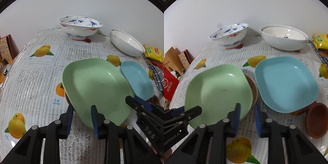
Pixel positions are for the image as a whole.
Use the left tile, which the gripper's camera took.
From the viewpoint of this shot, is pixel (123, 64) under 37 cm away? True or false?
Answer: true
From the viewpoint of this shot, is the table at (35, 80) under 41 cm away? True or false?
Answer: true
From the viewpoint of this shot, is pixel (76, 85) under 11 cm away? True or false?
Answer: false
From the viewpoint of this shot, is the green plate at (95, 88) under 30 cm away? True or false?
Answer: true
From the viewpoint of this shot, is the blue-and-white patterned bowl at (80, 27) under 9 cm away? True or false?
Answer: false
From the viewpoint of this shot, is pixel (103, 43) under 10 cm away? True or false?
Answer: false
